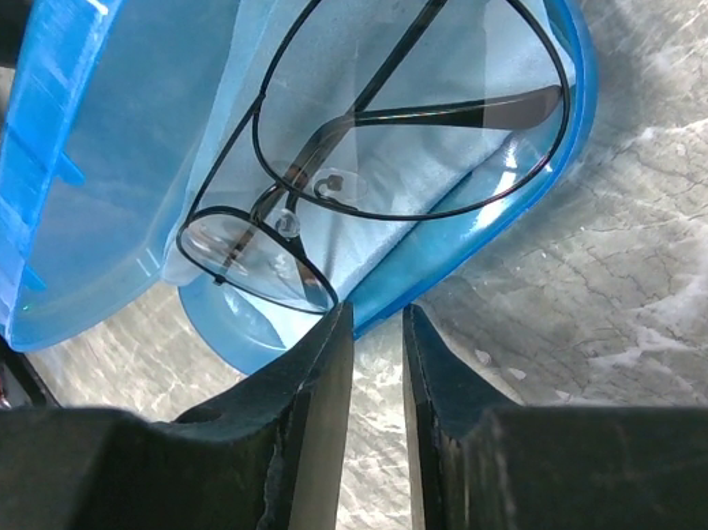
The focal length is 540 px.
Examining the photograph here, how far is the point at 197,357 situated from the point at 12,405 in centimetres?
33.6

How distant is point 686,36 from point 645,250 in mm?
43

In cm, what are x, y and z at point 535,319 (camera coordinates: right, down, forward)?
(4.6, 1.4, 13.4)

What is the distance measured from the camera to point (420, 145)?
0.124 metres

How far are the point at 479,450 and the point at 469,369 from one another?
56 millimetres

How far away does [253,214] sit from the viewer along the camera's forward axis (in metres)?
0.141

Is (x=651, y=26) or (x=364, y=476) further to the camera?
(x=364, y=476)

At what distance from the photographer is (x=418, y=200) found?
0.431 ft

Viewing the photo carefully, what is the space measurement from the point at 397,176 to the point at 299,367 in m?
0.055

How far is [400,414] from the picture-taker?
18.2cm

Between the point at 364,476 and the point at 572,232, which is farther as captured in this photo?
the point at 364,476

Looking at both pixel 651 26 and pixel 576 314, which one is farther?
pixel 576 314

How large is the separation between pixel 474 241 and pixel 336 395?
5.0cm

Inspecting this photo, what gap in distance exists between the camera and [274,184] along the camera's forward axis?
138 millimetres

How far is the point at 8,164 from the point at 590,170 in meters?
0.113

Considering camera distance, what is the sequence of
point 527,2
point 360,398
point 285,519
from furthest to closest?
point 360,398 → point 527,2 → point 285,519

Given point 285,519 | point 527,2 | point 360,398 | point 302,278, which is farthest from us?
point 360,398

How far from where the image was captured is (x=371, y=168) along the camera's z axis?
0.131 metres

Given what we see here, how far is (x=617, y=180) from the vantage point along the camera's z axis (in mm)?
109

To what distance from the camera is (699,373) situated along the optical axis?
11.2 cm

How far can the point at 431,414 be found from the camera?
0.075m

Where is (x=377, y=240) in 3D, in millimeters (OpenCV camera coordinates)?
(6, -6, 140)

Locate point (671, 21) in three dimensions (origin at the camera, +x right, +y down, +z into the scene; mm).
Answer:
(59, -45, 93)
